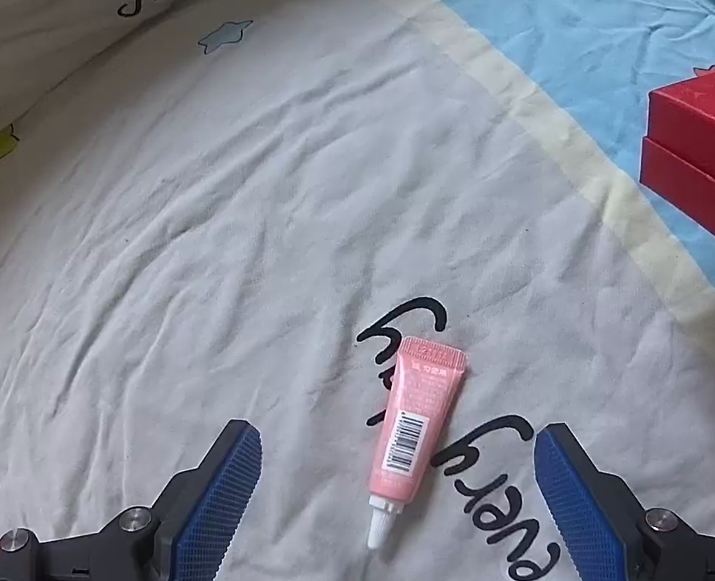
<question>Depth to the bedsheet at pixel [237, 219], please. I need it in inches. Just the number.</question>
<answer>7.7</answer>
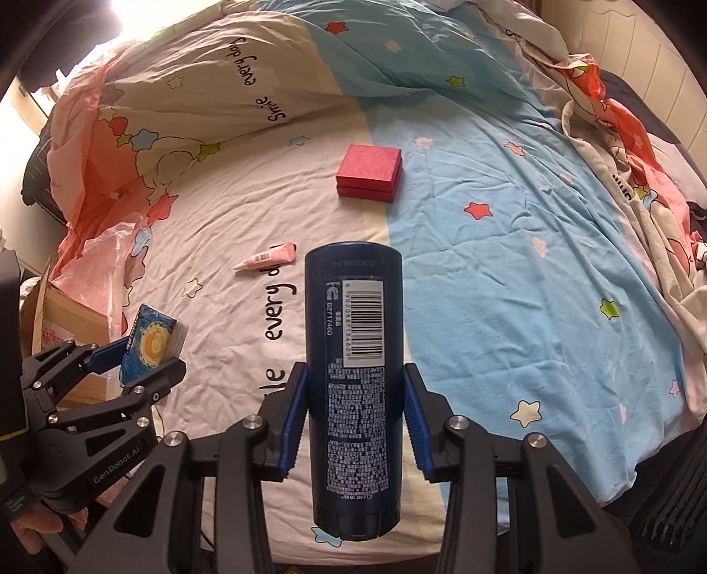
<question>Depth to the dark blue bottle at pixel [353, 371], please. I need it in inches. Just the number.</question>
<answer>3.8</answer>
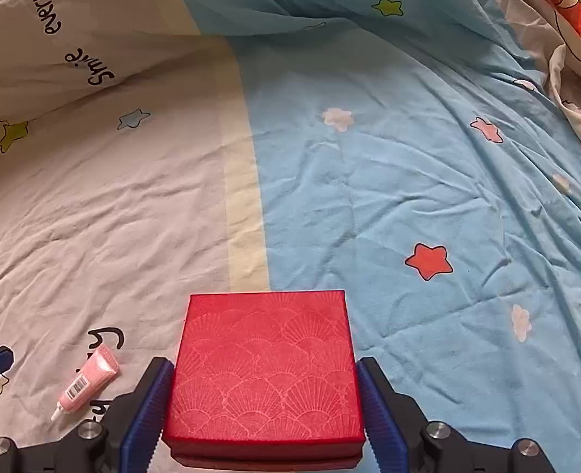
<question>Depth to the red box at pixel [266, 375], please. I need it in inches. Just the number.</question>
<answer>4.2</answer>
